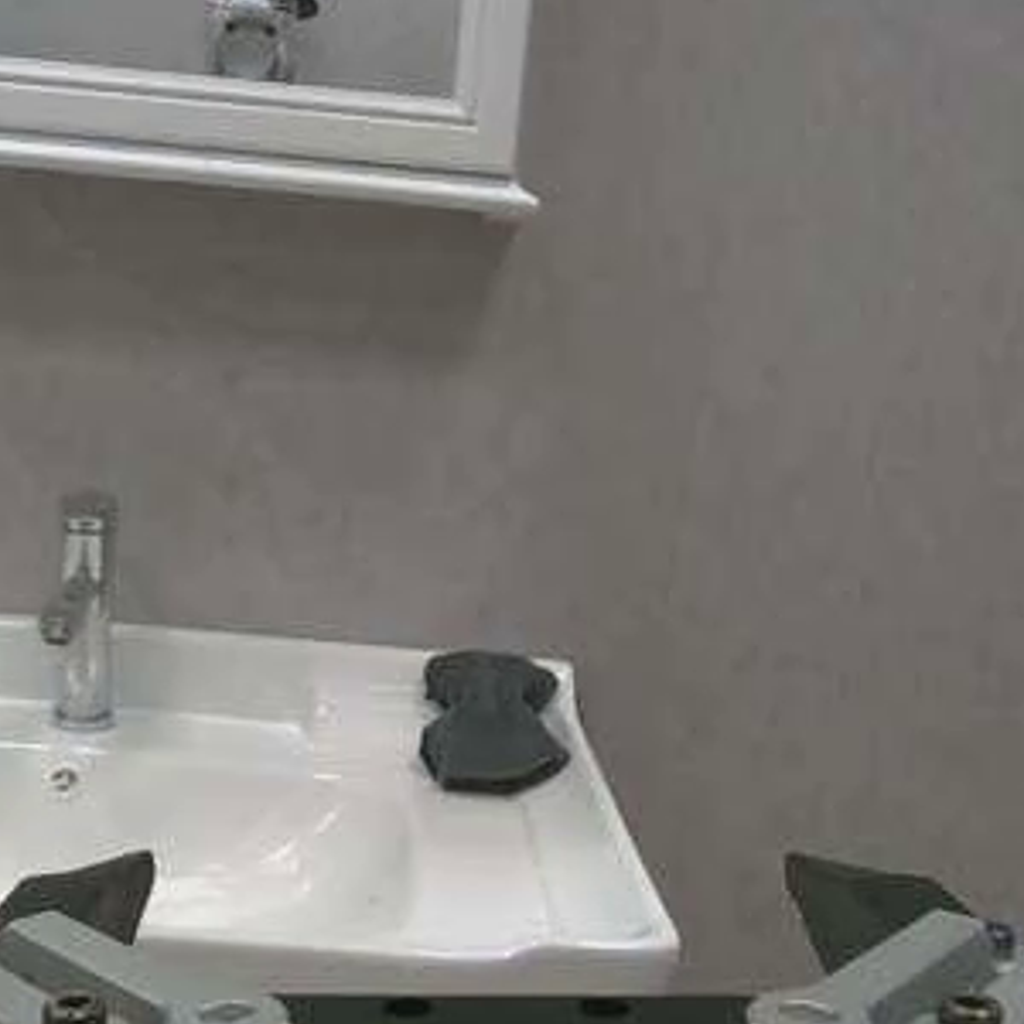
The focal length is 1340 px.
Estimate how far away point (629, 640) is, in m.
1.064
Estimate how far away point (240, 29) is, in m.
0.942
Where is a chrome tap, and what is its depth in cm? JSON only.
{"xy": [76, 616], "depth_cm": 99.1}
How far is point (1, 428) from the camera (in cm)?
104.4
